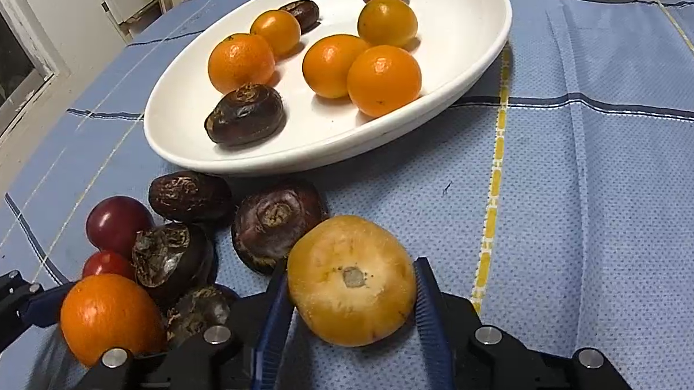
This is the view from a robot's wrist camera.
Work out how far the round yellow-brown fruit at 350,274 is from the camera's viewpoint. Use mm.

Close to 101 mm.

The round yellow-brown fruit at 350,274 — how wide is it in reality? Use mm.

Around 39 mm across.

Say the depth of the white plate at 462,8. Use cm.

22.0 cm, roughly.

